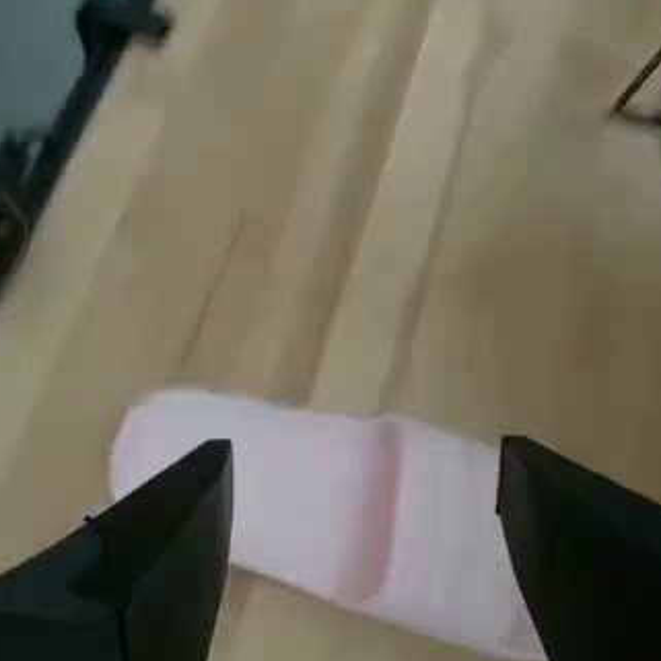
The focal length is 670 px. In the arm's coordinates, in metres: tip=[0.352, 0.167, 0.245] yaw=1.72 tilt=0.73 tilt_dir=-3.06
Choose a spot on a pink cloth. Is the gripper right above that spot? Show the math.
Pink cloth: at (318, 501)
Going straight down, the gripper lands at: (292, 557)
Offset right in the picture ~ 0.012 m
Offset up in the picture ~ 0.026 m
Picture right, in the arm's axes = (cos(yaw), sin(yaw)) = (cos(1.72), sin(1.72)) = (-0.149, 0.989)
Picture up, in the arm's axes = (-sin(yaw), cos(yaw)) = (-0.989, -0.149)
Move = offset right * picture right + offset up * picture up = 0.012 * (-0.149, 0.989) + 0.026 * (-0.989, -0.149) = (-0.028, 0.008) m
Target = tip + move = (0.352, 0.167) + (-0.028, 0.008) = (0.324, 0.175) m
Distance to move = sqrt((-0.028)**2 + 0.008**2) = 0.029 m
Lined up (within 0.02 m)? 0.029 >= 0.02, so no
